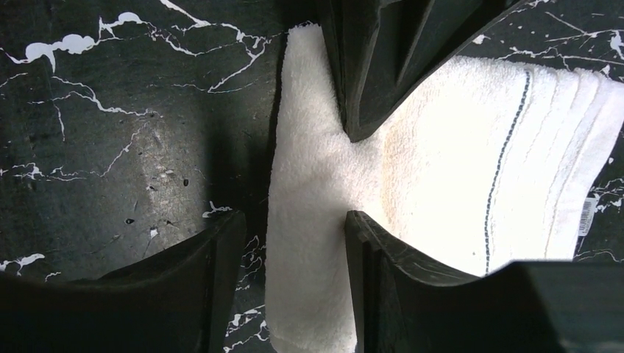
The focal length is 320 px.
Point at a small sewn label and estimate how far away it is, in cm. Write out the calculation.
Location: (590, 204)
Edges: (581, 236), (591, 198)
Size in pixels = √((591 - 581)² + (236 - 198)²) = 39 px
Physical size ≈ 3.0 cm
Distance = focal length × physical size / size in pixels = 320 × 3.0 / 39 = 24.6 cm
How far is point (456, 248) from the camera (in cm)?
19.5
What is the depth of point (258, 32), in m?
0.163
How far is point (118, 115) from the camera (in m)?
0.155
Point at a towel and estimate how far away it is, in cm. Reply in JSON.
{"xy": [471, 173], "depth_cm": 19.0}
